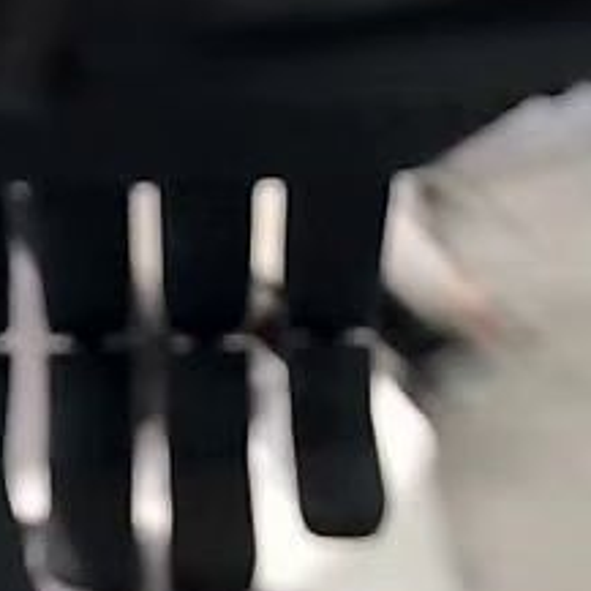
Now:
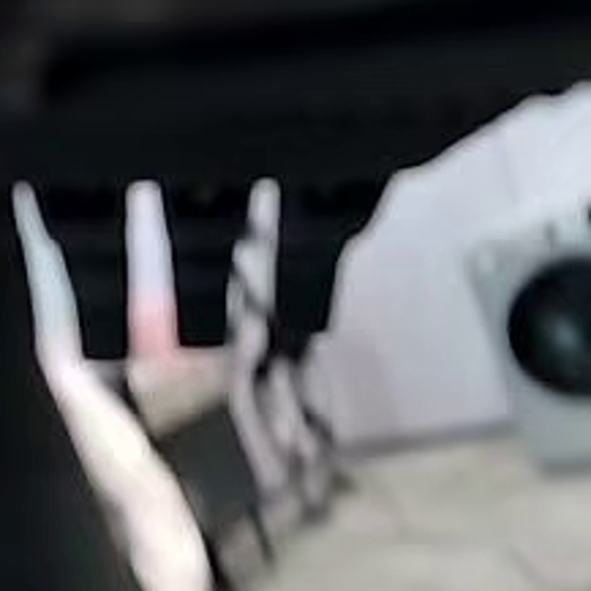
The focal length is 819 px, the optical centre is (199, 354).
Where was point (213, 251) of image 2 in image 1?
moved
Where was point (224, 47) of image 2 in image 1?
on the gripper
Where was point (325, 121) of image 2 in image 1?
on the gripper
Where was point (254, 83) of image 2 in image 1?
on the gripper
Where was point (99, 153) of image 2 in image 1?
on the gripper
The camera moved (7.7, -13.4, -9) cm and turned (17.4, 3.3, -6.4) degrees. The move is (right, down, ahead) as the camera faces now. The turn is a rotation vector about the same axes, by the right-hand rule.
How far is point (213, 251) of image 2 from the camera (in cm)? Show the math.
Match in image 1: it moved, so can't triangulate
Depth by eye ≈ 12.4 cm
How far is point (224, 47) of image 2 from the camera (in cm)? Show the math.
Match in image 1: it moves with the camera, so can't triangulate
Depth by eye ≈ 5.4 cm
